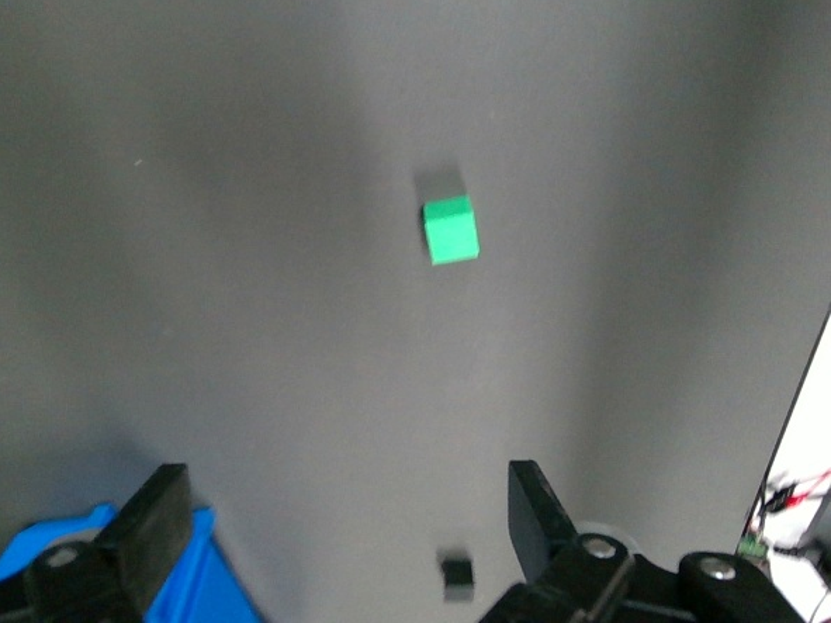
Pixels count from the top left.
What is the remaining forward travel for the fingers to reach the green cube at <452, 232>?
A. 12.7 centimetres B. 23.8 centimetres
B.

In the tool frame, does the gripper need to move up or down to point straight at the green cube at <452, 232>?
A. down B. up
B.

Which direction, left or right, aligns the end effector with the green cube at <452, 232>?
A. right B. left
A.

